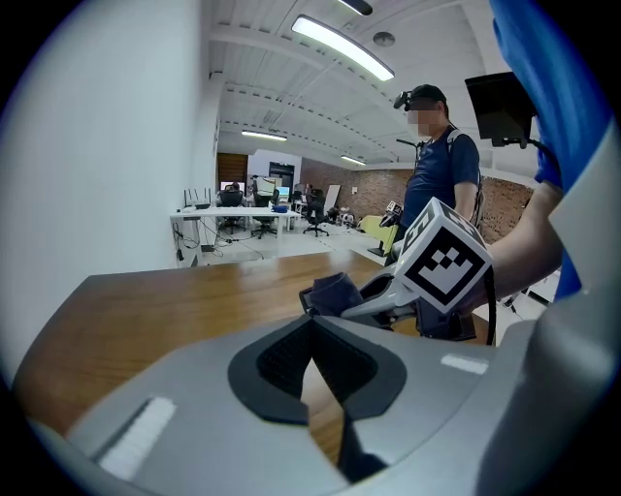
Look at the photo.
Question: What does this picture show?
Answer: A wide-angle view past a grey gripper with black jaws shows a brown wooden table, a white cube with black marker patterns, and a person in a dark cap standing in an office.

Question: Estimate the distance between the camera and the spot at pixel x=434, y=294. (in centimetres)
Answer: 9.8

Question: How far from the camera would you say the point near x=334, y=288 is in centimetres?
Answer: 20.4

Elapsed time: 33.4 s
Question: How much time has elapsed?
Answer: 33.4 s

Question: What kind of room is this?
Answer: An office or workspace

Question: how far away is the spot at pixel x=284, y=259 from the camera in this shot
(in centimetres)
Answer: 49.2

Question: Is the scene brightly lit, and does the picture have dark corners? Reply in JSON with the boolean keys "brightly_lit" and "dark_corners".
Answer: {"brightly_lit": true, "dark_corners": true}

